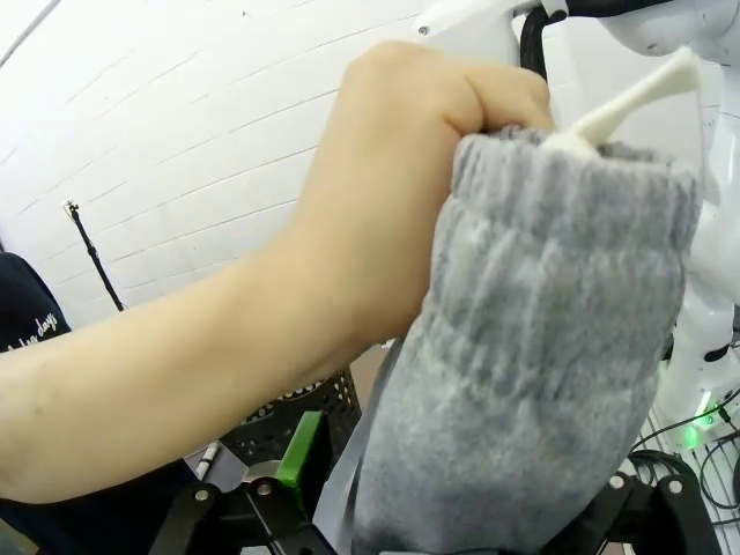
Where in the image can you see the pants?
(544,348)

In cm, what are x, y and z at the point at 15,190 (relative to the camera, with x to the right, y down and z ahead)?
(-241.0, -63.6, 206.3)

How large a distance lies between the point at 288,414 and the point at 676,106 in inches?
72.89

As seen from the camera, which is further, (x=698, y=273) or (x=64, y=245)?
(x=64, y=245)

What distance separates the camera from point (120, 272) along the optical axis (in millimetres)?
2167

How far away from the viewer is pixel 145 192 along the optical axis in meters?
1.921

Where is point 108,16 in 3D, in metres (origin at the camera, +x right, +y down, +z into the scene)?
(-1.335, -1.364, 1.520)

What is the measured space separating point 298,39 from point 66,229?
1832 millimetres

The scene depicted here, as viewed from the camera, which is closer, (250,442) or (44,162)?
(250,442)

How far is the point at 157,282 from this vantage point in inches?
84.23

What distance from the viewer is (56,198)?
2038 mm

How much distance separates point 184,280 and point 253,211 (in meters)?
0.604

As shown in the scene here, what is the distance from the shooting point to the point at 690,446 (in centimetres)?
55.2

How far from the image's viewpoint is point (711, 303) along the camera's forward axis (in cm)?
48.8

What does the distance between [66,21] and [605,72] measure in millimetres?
2686

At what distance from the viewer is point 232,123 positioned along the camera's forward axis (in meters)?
1.717

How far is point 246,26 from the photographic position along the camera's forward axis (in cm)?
152.8

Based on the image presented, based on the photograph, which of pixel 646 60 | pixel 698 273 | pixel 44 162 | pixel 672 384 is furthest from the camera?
pixel 44 162
